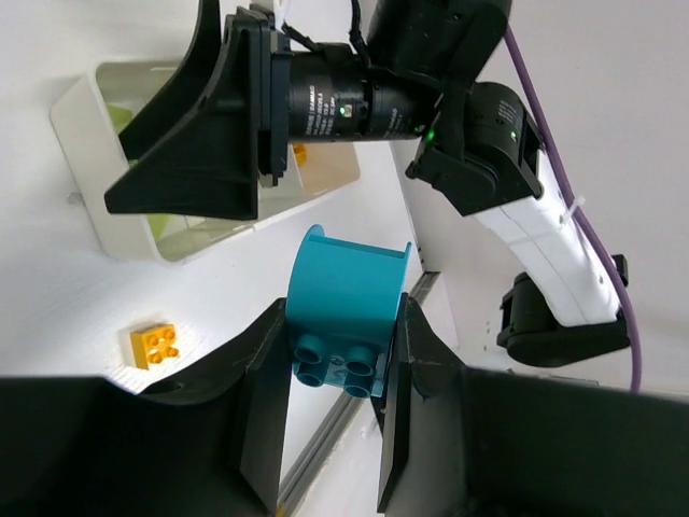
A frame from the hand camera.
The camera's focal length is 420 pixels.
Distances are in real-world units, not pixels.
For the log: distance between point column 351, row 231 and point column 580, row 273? 37cm
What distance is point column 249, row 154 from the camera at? 22cm
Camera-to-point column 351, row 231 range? 67cm
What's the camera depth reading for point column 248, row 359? 9cm
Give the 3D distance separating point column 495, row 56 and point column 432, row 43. 55cm
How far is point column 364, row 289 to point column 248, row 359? 4cm
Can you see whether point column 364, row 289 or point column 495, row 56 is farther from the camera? Point column 495, row 56
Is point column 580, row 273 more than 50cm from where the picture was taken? No
